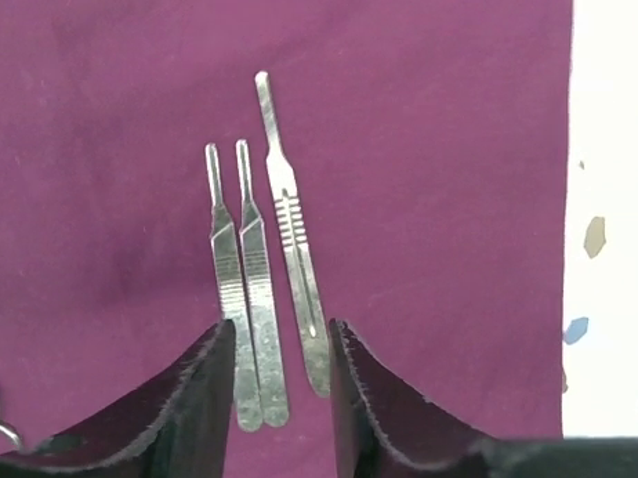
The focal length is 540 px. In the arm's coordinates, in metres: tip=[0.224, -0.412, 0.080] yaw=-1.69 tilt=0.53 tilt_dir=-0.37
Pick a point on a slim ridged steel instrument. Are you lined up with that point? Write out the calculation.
Slim ridged steel instrument: pixel (283, 187)
Going straight down, the gripper lands at: (265, 247)
Offset right in the image ~ 0.007 m
Offset up in the image ~ 0.024 m
Image right, in the arm's axes = (cos(yaw), sin(yaw)) = (cos(-1.69), sin(-1.69)) = (-0.119, -0.993)
Image up, in the arm's axes = (-sin(yaw), cos(yaw)) = (0.993, -0.119)
Move = offset right * image right + offset up * image up = 0.007 * (-0.119, -0.993) + 0.024 * (0.993, -0.119) = (0.023, -0.010) m
Target = tip + move = (0.224, -0.412) + (0.023, -0.010) = (0.247, -0.422) m
Length of the move = sqrt(0.023**2 + (-0.010)**2) = 0.025 m
Lined up (within 0.02 m)? 0.025 >= 0.02, so no
